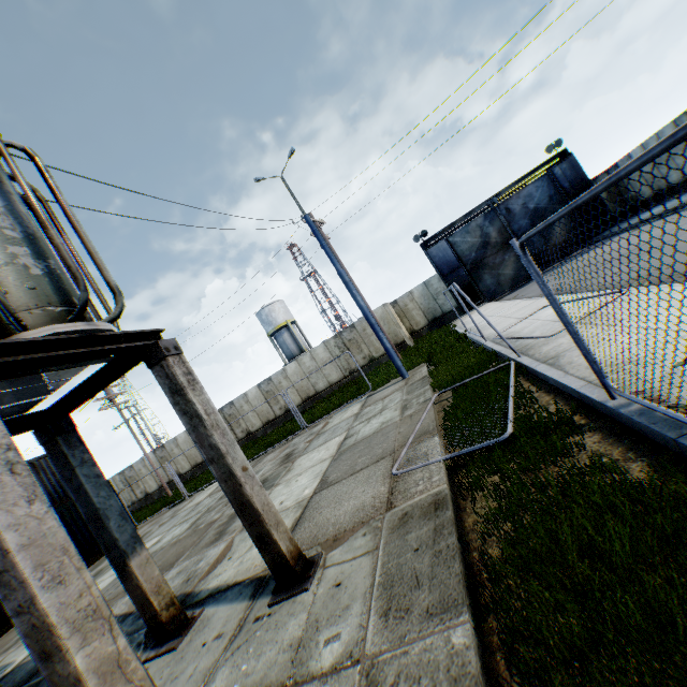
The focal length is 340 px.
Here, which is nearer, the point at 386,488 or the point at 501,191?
the point at 386,488

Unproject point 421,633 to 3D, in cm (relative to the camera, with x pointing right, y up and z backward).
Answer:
(59, -220, -260)

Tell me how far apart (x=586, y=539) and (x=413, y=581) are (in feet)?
4.90

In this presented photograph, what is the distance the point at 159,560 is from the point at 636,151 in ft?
95.0

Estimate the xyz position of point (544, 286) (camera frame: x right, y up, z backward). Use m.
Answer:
(2.31, 0.66, -3.94)

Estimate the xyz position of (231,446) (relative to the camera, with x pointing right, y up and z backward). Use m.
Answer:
(-1.43, -1.31, -4.39)

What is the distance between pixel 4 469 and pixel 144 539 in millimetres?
14656

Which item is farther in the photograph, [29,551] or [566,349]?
[566,349]

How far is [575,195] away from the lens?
75.2ft

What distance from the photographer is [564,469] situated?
3504mm

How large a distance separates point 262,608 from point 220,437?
2.13 metres

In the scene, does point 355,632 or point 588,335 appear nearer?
point 355,632

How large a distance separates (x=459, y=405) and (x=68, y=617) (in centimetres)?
654

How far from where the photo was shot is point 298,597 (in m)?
3.96

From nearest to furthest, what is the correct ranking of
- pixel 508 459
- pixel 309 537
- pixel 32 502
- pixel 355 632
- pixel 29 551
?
pixel 29 551 → pixel 32 502 → pixel 355 632 → pixel 508 459 → pixel 309 537

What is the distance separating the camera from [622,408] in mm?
3775

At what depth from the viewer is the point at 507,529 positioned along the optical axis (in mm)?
3295

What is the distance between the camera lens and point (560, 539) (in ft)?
8.98

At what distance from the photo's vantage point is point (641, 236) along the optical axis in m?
14.2

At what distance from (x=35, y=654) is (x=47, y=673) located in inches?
5.6

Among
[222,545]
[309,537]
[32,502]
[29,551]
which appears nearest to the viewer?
[29,551]

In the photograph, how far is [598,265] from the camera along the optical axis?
45.0 ft

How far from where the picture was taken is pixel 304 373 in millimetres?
24578
